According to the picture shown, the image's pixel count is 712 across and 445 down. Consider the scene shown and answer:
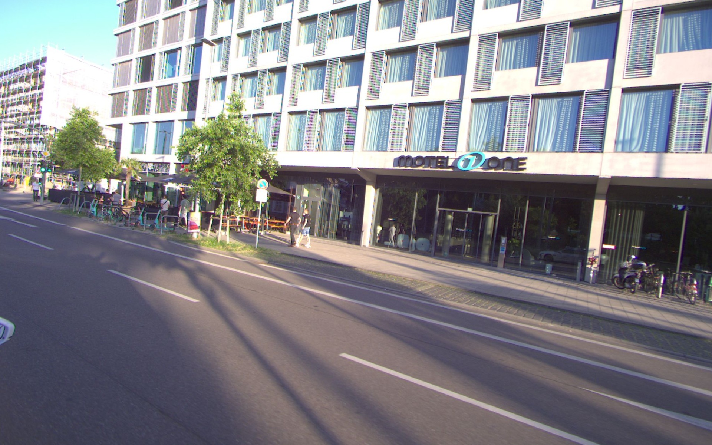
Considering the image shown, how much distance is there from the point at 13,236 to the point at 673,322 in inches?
727

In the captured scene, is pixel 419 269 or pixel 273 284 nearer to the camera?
pixel 273 284

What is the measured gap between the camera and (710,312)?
38.2ft

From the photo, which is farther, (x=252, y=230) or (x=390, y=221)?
(x=390, y=221)

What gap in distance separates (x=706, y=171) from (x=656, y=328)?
24.5 feet

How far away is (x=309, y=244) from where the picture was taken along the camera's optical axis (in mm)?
18050

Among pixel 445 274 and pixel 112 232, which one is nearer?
pixel 445 274

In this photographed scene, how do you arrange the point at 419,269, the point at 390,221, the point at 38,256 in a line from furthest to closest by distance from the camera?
the point at 390,221
the point at 419,269
the point at 38,256

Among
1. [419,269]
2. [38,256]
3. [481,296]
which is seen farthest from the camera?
[419,269]

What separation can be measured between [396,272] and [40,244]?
34.8ft

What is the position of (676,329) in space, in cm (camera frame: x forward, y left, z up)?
(889, -775, -226)

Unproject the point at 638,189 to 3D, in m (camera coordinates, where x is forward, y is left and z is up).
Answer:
(15.30, -11.75, 1.74)

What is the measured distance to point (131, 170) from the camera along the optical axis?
25781mm

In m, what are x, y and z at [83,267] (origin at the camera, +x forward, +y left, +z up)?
(7.57, 5.66, -0.70)

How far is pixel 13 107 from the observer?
67.0 meters

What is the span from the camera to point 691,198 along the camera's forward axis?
47.2ft

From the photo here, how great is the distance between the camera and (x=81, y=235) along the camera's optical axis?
13.6m

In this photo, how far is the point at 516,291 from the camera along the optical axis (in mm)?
11839

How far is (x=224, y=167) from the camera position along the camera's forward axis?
15.7m

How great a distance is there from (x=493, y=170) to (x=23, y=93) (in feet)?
270

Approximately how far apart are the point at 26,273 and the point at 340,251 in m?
12.5

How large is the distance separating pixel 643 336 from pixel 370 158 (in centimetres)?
1406

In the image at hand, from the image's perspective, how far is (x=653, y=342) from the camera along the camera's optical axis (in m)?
7.71
